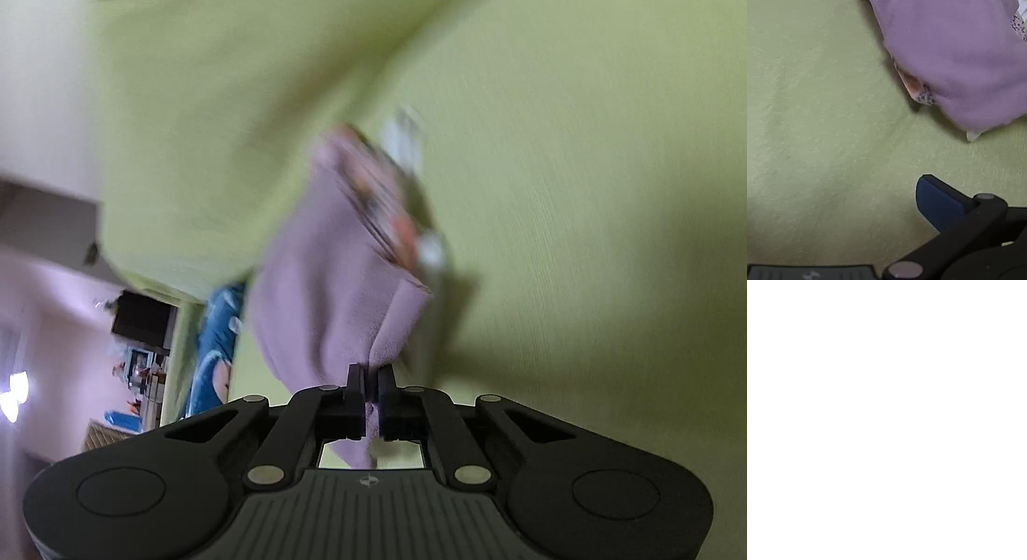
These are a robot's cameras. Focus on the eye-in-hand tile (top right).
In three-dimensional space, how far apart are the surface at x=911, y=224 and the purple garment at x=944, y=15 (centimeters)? 18.4 centimeters
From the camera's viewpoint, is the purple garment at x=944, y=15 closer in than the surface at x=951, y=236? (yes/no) no
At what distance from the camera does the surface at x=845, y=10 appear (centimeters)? 36.1 centimeters
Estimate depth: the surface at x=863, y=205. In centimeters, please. 24.2 centimeters
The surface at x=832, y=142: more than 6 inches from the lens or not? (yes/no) yes
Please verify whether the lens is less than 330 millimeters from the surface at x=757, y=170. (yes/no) yes
